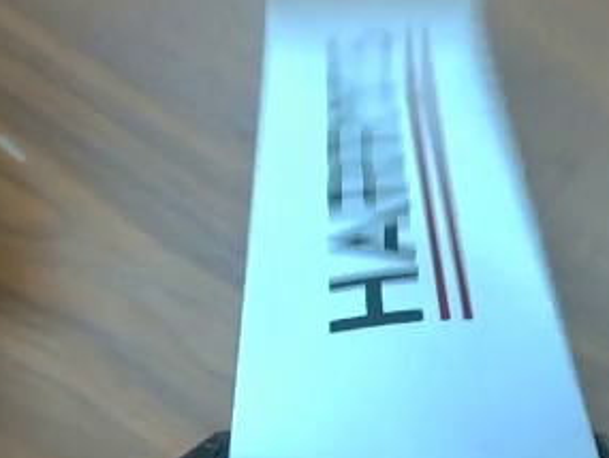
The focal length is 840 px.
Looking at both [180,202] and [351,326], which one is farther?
[180,202]

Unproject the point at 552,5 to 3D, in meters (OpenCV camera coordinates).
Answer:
(0.075, -0.067, 0.258)

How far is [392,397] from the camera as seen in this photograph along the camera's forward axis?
0.130 metres

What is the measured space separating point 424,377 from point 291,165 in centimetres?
6.2

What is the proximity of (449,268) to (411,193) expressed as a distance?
2.2 cm

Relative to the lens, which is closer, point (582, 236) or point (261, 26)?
point (582, 236)

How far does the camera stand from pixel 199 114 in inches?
11.12

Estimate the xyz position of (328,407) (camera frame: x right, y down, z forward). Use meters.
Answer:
(0.004, 0.028, 0.130)

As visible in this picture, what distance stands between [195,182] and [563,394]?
0.177 metres

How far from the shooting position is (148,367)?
0.937 ft

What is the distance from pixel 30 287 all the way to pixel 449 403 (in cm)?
20.2

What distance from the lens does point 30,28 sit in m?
0.296

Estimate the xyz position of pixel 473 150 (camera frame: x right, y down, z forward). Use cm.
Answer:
(3.5, -1.6, 17.6)

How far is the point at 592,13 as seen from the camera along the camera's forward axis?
0.255 meters

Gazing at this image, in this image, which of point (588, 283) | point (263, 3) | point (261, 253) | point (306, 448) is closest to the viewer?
point (306, 448)

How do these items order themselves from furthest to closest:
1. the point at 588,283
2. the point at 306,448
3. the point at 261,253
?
the point at 588,283, the point at 261,253, the point at 306,448

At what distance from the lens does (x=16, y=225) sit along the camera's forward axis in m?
0.297

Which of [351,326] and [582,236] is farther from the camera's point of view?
[582,236]

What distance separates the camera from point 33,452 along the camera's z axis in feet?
0.967

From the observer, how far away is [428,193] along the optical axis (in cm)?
16.7

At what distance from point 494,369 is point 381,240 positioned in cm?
3.6

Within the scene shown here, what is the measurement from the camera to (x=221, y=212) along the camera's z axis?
281 millimetres
